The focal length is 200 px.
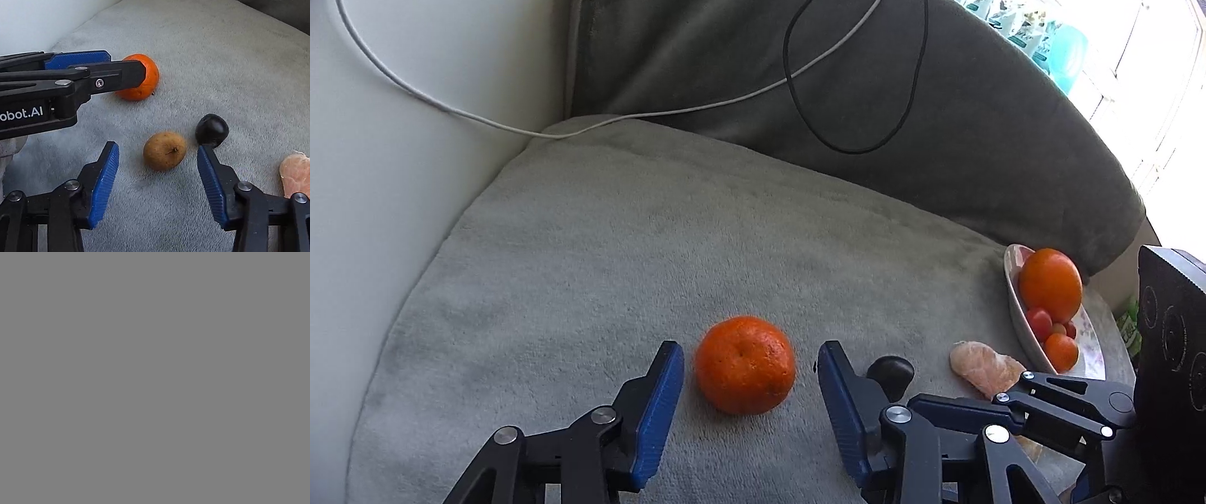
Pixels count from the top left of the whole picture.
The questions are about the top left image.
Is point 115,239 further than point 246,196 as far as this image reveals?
Yes

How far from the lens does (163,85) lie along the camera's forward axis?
6.85 inches

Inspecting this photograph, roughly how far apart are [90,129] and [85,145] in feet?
0.05

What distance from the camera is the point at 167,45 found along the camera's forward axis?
0.20m

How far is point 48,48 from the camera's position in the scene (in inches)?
10.15

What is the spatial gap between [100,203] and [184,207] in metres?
0.06

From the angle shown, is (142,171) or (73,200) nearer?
(73,200)

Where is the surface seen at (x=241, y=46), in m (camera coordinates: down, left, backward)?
(-0.079, -0.090, -0.178)

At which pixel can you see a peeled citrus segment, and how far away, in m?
(309, 190), 0.092 m

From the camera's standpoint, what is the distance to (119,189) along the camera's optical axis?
134mm

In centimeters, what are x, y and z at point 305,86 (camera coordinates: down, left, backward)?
(-3.0, -13.8, -14.1)

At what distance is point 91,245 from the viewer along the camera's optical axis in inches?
4.55

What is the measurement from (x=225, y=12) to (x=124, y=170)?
217 mm

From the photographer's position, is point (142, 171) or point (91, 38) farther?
point (91, 38)

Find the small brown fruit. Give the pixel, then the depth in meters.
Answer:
[165, 151], 0.124 meters

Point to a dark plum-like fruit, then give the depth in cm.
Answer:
[212,129], 12.9 cm

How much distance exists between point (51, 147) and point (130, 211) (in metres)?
0.09

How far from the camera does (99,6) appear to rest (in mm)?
269

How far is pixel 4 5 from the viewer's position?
169 millimetres

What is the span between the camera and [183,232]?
11.4 cm
